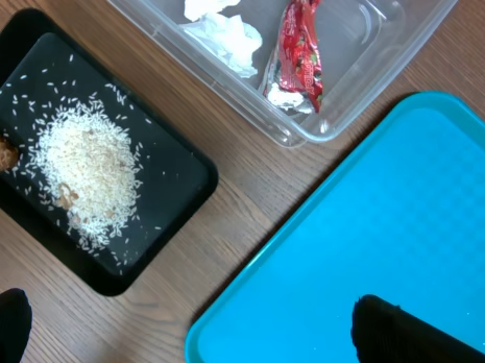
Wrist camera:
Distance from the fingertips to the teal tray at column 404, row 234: 14 in.
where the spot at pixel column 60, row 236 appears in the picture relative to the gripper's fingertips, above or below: Above.
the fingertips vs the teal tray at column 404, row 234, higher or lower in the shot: Lower.
